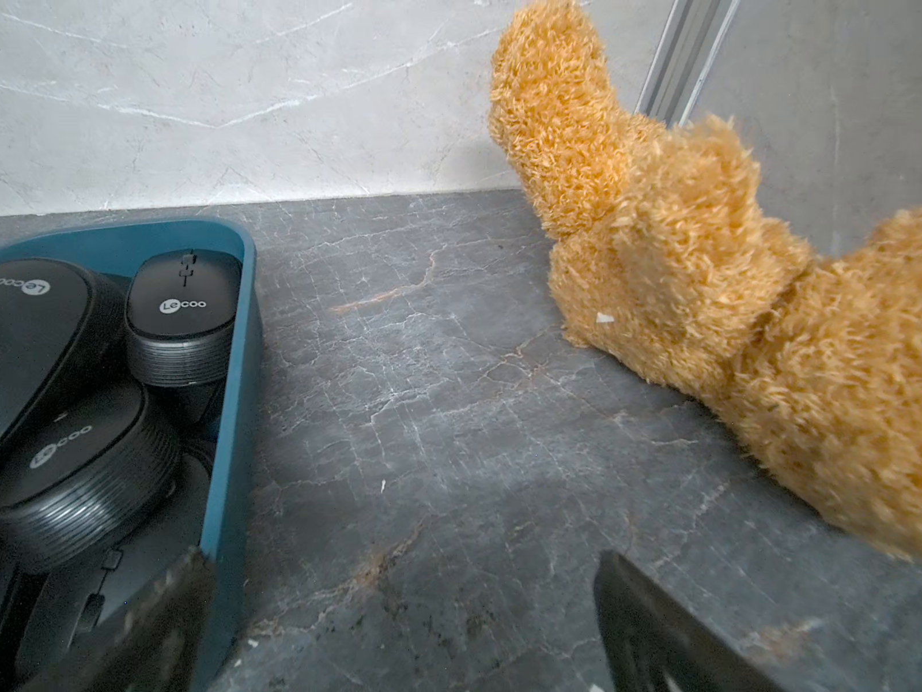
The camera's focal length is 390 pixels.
**Question:** Describe the move, relative to the hand, that would put the fingertips at the teal bin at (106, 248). (in cm) A rough figure will do.
**Answer:** 19 centimeters to the left, 3 centimeters up and 18 centimeters forward from the fingertips.

**Question:** Is the black mouse at (14, 339) located on the left relative to the gripper in this image?
**Answer:** Yep.

**Question:** Should the TCP slide left or right to align with the tan teddy bear?
**Answer:** Should be right.

